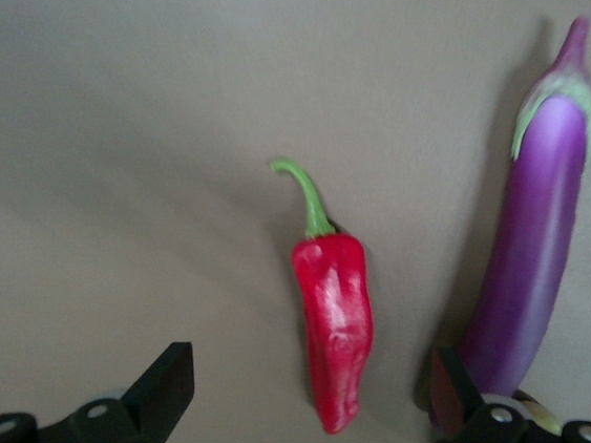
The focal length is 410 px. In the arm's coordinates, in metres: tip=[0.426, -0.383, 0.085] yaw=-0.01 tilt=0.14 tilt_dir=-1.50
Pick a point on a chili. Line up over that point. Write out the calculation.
Chili: at (335, 328)
Going straight down, the gripper lands at: (319, 304)
Offset right in the picture ≈ 0.009 m
Offset up in the picture ≈ -0.015 m
Picture right, in the arm's axes = (cos(yaw), sin(yaw)) = (cos(-0.01), sin(-0.01)) = (1.000, -0.010)
Picture up, in the arm's axes = (-sin(yaw), cos(yaw)) = (0.010, 1.000)
Move = offset right × picture right + offset up × picture up = 0.009 × (1.000, -0.010) + (-0.015) × (0.010, 1.000) = (0.009, -0.015) m
Goal = tip + move = (0.426, -0.383) + (0.009, -0.015) = (0.435, -0.398) m
Distance to move = √(0.009² + (-0.015)²) = 0.017 m
Already lined up (within 0.02 m)? 0.017 < 0.02, so yes
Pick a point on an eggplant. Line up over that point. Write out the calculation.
Eggplant: at (530, 264)
Going straight down, the gripper lands at: (319, 304)
Offset right in the picture ≈ 0.117 m
Offset up in the picture ≈ 0.019 m
Picture right, in the arm's axes = (cos(yaw), sin(yaw)) = (cos(-0.01), sin(-0.01)) = (1.000, -0.010)
Picture up, in the arm's axes = (-sin(yaw), cos(yaw)) = (0.010, 1.000)
Move = offset right × picture right + offset up × picture up = 0.117 × (1.000, -0.010) + 0.019 × (0.010, 1.000) = (0.117, 0.018) m
Goal = tip + move = (0.426, -0.383) + (0.117, 0.018) = (0.543, -0.365) m
Distance to move = √(0.117² + 0.018²) = 0.118 m
Already lined up (within 0.02 m)? 0.118 ≥ 0.02, so no
